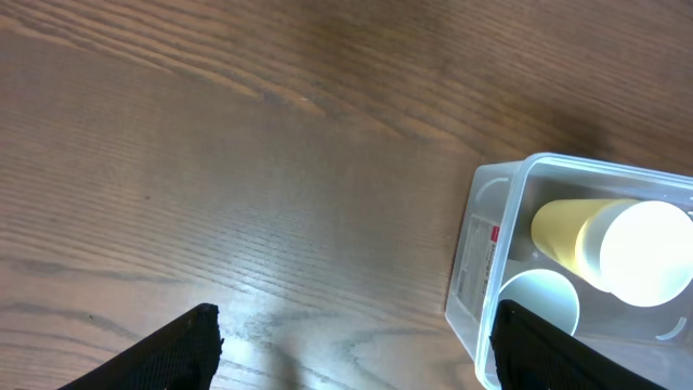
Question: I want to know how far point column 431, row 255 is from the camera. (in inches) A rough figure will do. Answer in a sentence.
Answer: The z-distance from the camera to point column 431, row 255 is 14 inches.

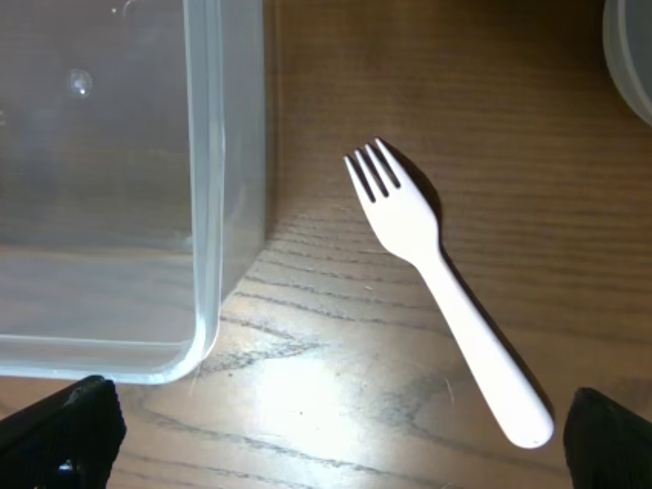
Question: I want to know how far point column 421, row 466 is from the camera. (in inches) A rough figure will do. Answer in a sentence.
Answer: The z-distance from the camera to point column 421, row 466 is 10 inches.

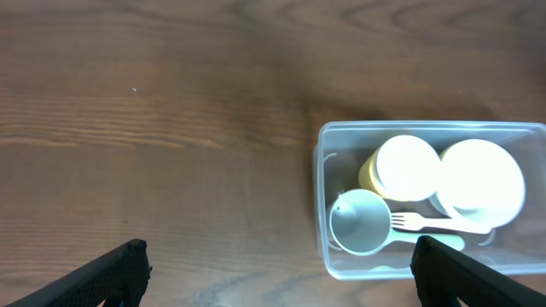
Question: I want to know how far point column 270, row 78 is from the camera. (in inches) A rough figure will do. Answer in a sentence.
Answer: The z-distance from the camera to point column 270, row 78 is 18 inches.

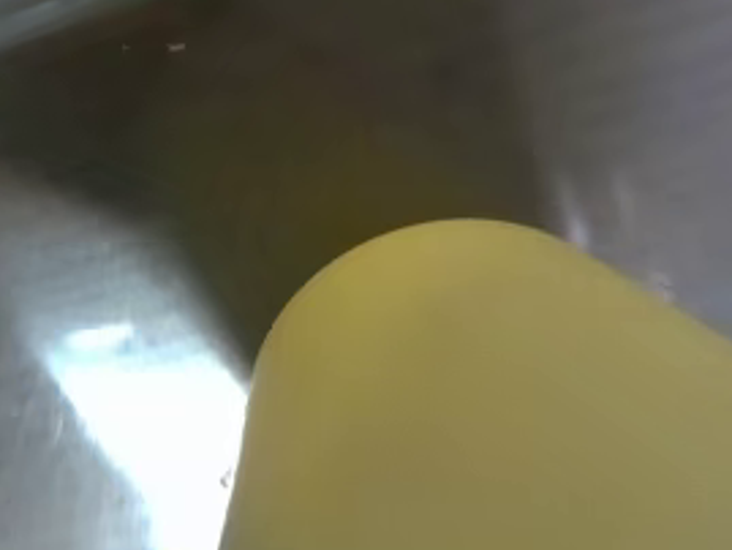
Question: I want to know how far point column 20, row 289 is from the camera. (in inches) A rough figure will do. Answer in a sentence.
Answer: The z-distance from the camera to point column 20, row 289 is 5 inches.

